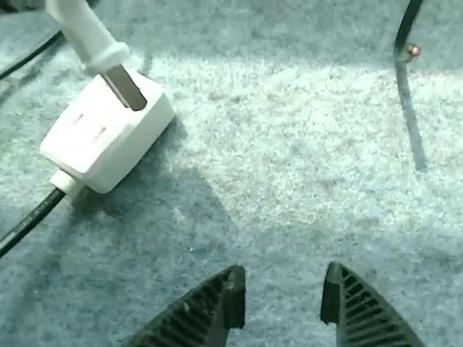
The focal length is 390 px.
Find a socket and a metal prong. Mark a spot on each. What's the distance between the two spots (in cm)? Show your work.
Socket: pixel (103, 130), depth ≈ 14.9 cm
Metal prong: pixel (125, 86), depth ≈ 12.4 cm
Difference in the image plane ≈ 2.0 cm
Depth difference = 14.9 - 12.4 = 2.5 cm
Straight-line distance = sqrt(difference in the image plane^2 + depth difference^2) = sqrt(2.0^2 + 2.5^2) = 3.2 cm
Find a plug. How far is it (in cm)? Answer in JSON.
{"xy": [83, 30], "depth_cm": 10.8}
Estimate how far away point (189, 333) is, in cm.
9.4
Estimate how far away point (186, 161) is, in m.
0.166
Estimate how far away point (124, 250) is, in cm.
15.5
